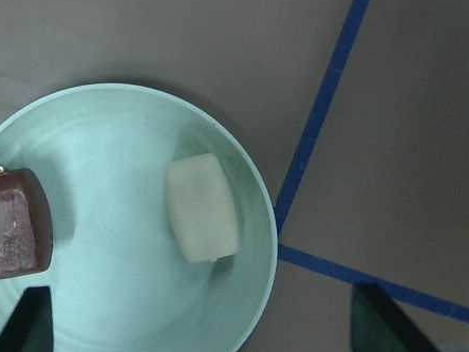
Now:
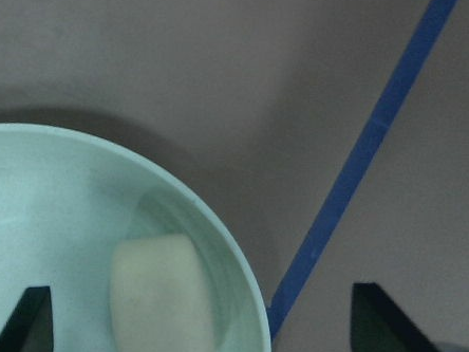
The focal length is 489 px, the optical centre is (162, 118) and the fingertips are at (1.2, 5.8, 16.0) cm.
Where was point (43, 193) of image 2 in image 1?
[114, 137]
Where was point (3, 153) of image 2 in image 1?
[88, 109]
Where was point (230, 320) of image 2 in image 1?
[248, 214]
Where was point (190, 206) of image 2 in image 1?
[213, 131]
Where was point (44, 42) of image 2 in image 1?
[109, 36]
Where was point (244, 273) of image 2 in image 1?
[254, 174]
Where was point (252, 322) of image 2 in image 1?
[262, 211]
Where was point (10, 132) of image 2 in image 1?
[94, 90]
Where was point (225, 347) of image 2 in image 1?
[246, 234]
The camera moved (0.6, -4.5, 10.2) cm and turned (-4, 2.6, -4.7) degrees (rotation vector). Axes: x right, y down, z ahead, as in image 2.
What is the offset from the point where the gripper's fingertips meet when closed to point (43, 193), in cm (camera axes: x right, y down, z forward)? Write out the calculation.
Same point in image 1: (114, 137)
Lens distortion: small
With the camera's turn undone = (114, 137) rotated by (4, -2.6, 4.7) degrees = (91, 98)
Disparity in y = 98 − 193 = -95 px
Pixels from centre = 98 − 118 = -20 px
Depth = (focal length × move down − pixels from centre × move ahead) / disparity = (489 × (-4.5) − (-20) × 10.2) / (-95) = (-2200.5 − (-204)) / (-95) = -1996.5 / (-95) = 21.0 cm
Right of the camera = (x − centre x) × depth / focal length = (43 − 162) × 21.0 / 489 = -5.1 cm
Down from the camera = (y − centre y) × depth / focal length = (193 − 118) × 21.0 / 489 = 3.2 cm
Offset = (right, down, depth) − fingertips = (-5.1, 3.2, 21.0) − (1.2, 5.8, 16.0) = (-6.3, -2.6, 5.0) cm
Would the fingertips close on that exact spot? no
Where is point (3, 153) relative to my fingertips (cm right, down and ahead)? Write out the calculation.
Same point in image 1: (88, 109)
Lens distortion: small
With the camera's turn undone = (88, 109) rotated by (4, -2.6, 4.7) degrees = (67, 68)
Disparity in y = 68 − 153 = -85 px
Pixels from centre = 68 − 118 = -50 px
Depth = (focal length × move down − pixels from centre × move ahead) / disparity = (489 × (-4.5) − (-50) × 10.2) / (-85) = (-2200.5 − (-510)) / (-85) = -1690.5 / (-85) = 19.9 cm
Right of the camera = (x − centre x) × depth / focal length = (3 − 162) × 19.9 / 489 = -6.5 cm
Down from the camera = (y − centre y) × depth / focal length = (153 − 118) × 19.9 / 489 = 1.4 cm
Offset = (right, down, depth) − fingertips = (-6.5, 1.4, 19.9) − (1.2, 5.8, 16.0) = (-7.7, -4.4, 3.9) cm
Would the fingertips close on that exact spot? no
